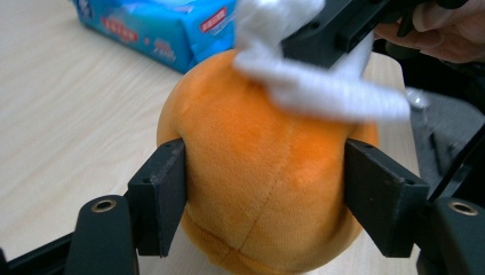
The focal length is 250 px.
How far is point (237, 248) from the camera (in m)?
0.088
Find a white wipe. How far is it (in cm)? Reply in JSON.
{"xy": [317, 92], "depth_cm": 8.7}
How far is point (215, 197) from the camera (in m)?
0.082
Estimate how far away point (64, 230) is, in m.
0.157
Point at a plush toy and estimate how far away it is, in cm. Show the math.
Pixel: (268, 220)
Edges: (202, 250), (335, 65)
Size in pixels = sqrt((335 - 202)^2 + (250 - 65)^2) = 228 px
Physical size: about 8.5 cm
Depth = focal length * physical size / size in pixels = 250 * 8.5 / 228 = 9.3 cm
